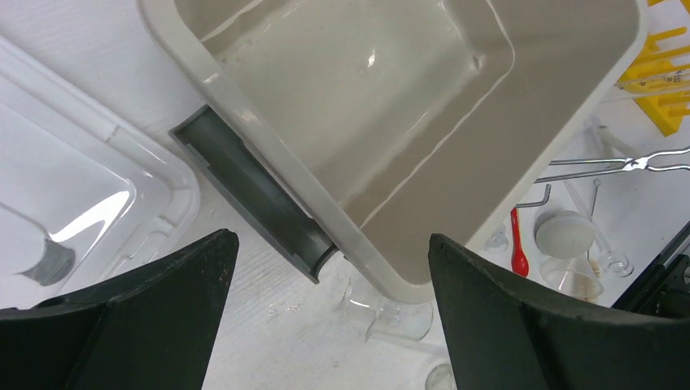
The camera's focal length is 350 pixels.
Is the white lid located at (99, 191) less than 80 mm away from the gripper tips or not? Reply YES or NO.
NO
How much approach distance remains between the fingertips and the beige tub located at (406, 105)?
21.2 cm
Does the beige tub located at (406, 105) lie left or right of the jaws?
right
